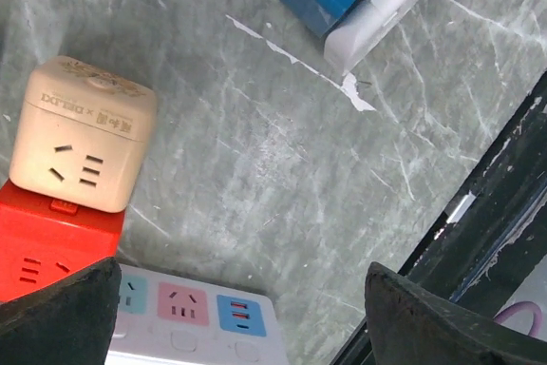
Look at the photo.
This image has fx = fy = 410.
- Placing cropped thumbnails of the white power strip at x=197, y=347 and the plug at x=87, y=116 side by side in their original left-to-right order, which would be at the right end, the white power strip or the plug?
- The white power strip
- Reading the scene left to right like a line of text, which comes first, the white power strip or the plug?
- The plug
